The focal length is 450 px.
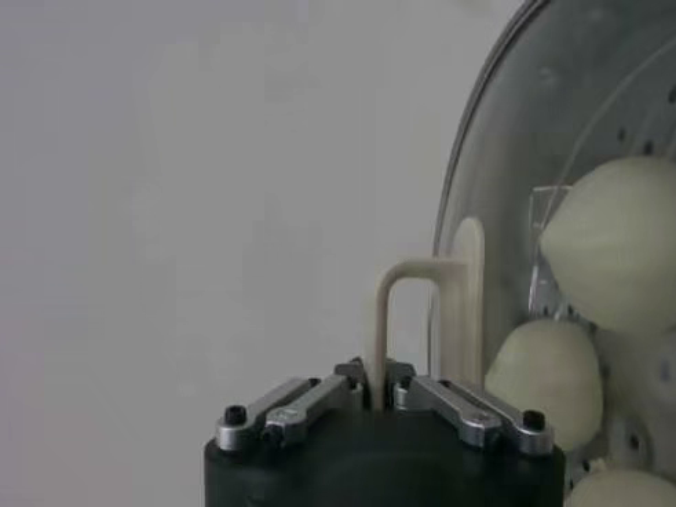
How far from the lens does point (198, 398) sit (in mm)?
453

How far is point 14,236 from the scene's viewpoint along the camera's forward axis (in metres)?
0.448

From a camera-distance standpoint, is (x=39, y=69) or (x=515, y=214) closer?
(x=515, y=214)

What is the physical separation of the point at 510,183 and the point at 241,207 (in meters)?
0.289

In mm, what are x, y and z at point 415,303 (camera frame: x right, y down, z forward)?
(81, 52, 470)

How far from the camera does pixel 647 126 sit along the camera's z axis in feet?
0.687

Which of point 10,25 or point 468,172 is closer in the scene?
point 468,172

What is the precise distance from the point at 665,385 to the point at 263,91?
410 mm

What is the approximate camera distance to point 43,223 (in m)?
0.450

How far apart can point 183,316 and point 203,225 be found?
0.094 metres

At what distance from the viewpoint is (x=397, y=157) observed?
0.459 m

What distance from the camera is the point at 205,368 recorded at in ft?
1.500

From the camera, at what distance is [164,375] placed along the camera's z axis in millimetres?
455

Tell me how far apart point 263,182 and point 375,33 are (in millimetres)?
190

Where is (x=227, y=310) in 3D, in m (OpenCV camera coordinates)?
(-0.112, 0.058, 0.465)

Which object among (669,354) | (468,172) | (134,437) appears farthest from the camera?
(134,437)

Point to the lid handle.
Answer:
(463, 317)

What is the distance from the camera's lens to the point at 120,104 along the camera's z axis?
0.450m
